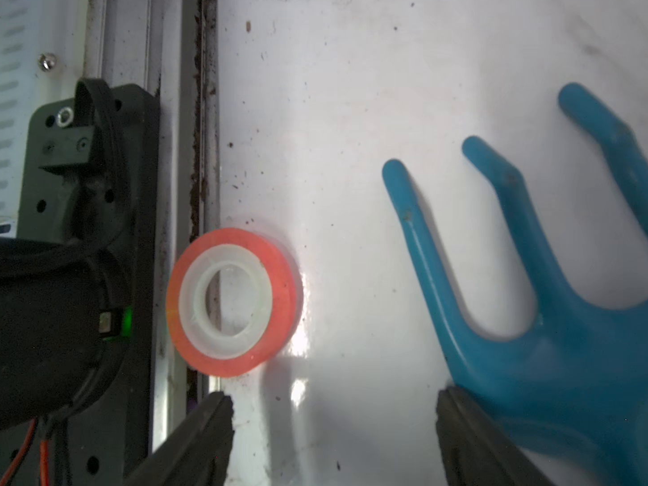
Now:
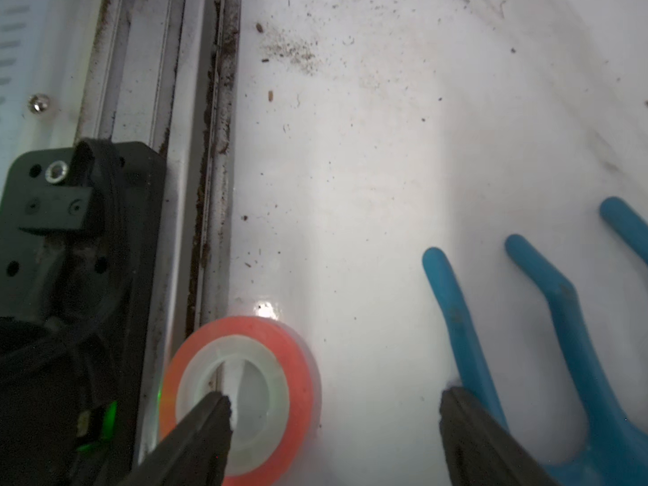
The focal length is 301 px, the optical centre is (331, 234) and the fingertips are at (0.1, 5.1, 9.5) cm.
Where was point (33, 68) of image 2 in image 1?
[40, 31]
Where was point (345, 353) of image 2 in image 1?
[323, 256]
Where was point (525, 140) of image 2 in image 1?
[499, 35]
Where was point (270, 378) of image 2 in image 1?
[255, 279]
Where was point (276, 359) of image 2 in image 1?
[260, 262]
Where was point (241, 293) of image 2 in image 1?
[231, 212]
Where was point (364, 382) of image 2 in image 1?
[340, 279]
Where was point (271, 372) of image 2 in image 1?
[257, 274]
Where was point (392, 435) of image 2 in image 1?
[366, 323]
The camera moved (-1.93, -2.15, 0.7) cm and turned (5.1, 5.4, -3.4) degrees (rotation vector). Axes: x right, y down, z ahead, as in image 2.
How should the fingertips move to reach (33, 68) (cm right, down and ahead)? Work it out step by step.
Match in image 1: (40, 31)
Lens distortion: small
Without the rotation = (40, 31) rotated by (-5.1, -5.4, 3.4) degrees = (13, 33)
Shift in y = 33 − 68 = -35 px
Pixels from centre = 33 − 234 = -201 px
Depth = (focal length × move down − pixels from centre × move ahead) ÷ shift = (301 × (-2.15) − (-201) × 0.7) ÷ (-35) = (-647.15 − (-140.7)) ÷ (-35) = -506.45 ÷ (-35) = 14.5 cm
Right of the camera ≈ -14.4 cm
Down from the camera ≈ -7.4 cm
Offset = (right, down, depth) − fingertips = (-14.4, -7.4, 14.5) − (0.1, 5.1, 9.5) = (-14.5, -12.5, 5.0) cm
Would closing now pinch that exact spot? no
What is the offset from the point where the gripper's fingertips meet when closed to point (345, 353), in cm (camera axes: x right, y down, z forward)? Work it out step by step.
Match in image 1: (323, 256)
Lens distortion: small, but non-square pixels can throw off triangulation
Depth by eye ≈ 10.4 cm
Right of the camera ≈ 0.5 cm
Down from the camera ≈ 3.8 cm
Offset = (right, down, depth) − fingertips = (0.5, 3.8, 10.4) − (0.1, 5.1, 9.5) = (0.4, -1.3, 0.9) cm
Would closing now pinch that exact spot? maybe
